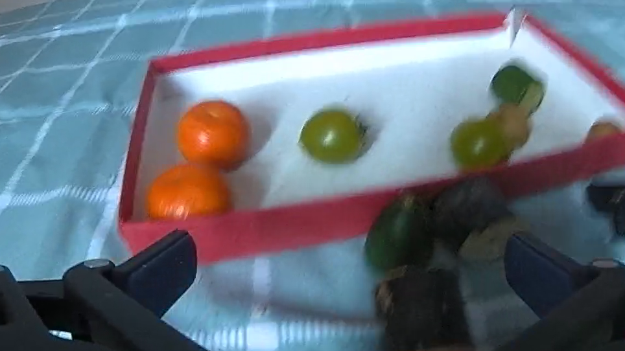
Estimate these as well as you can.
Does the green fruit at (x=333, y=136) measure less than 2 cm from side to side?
no
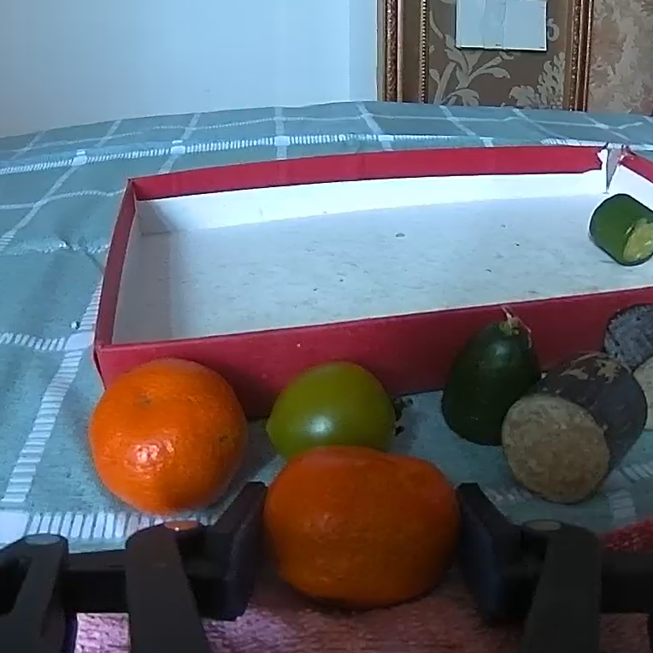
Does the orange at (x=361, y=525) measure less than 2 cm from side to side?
no
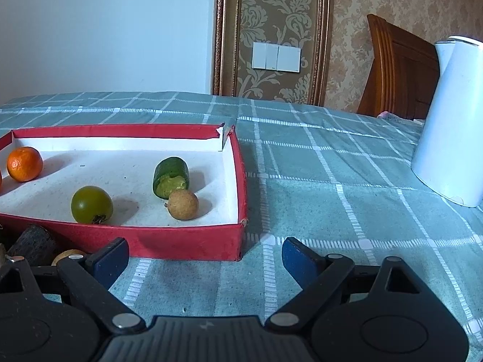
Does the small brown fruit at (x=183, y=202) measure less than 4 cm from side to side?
yes
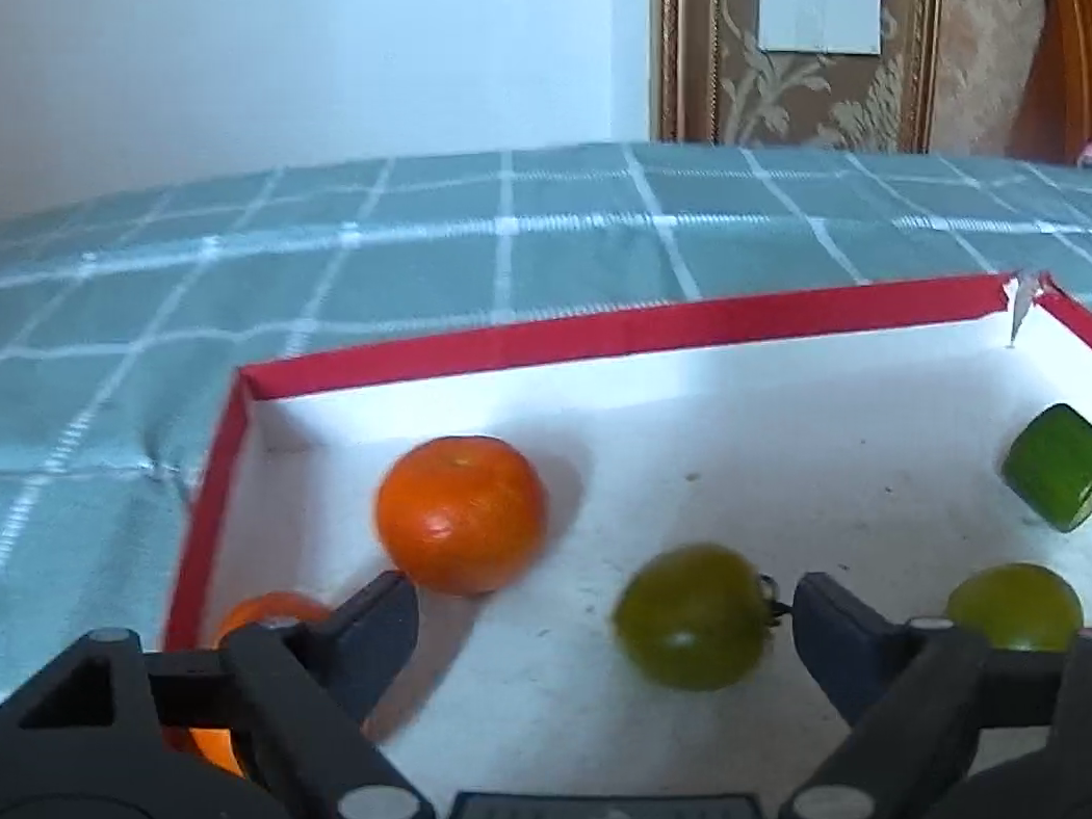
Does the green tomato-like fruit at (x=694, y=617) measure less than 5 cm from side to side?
yes
